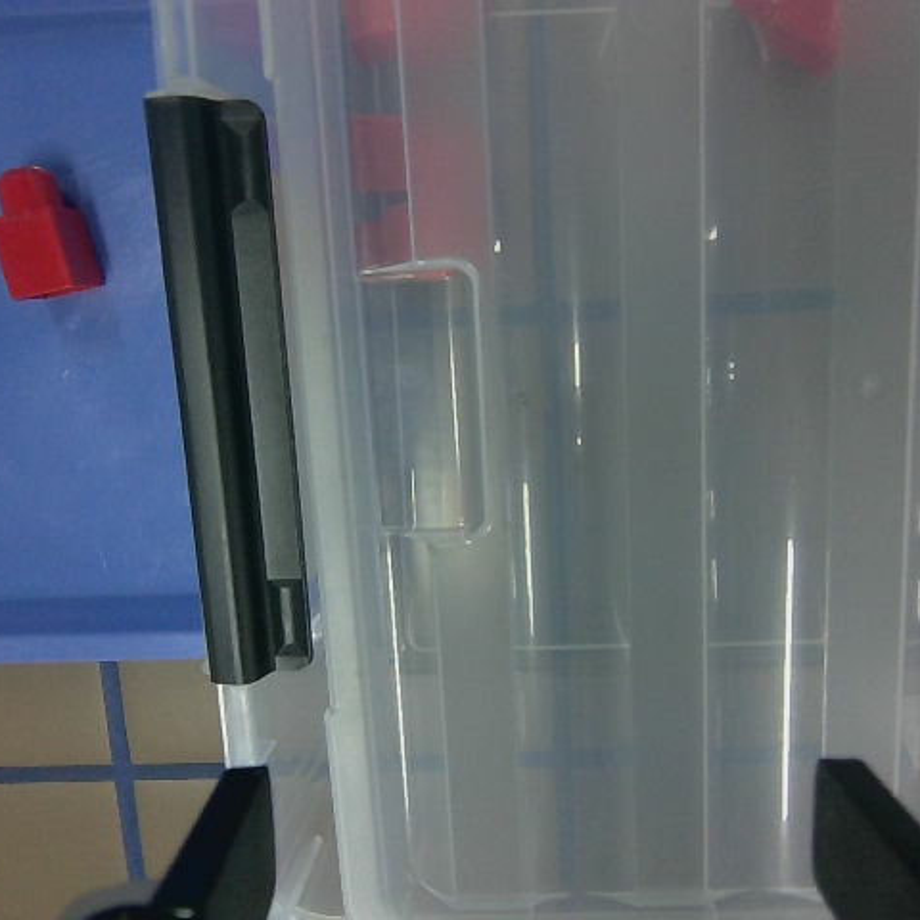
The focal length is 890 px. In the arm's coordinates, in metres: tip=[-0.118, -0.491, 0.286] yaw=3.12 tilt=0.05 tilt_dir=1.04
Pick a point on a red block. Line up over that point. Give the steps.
Red block: at (39, 234)
Spot straight below the gripper: (511, 488)
Gap right in the image ≈ -0.215 m
Gap up in the image ≈ 0.125 m
Image right, in the arm's axes = (cos(yaw), sin(yaw)) = (cos(3.12), sin(3.12)) = (-1.000, 0.022)
Image up, in the arm's axes = (-sin(yaw), cos(yaw)) = (-0.022, -1.000)
Move = gap right × image right + gap up × image up = -0.215 × (-1.000, 0.022) + 0.125 × (-0.022, -1.000) = (0.212, -0.130) m
New position = tip + move = (-0.118, -0.491) + (0.212, -0.130) = (0.094, -0.621) m
Length of the move = √(0.212² + (-0.130)²) = 0.249 m
Lined up before moving (within 0.02 m)? 0.249 ≥ 0.02, so no
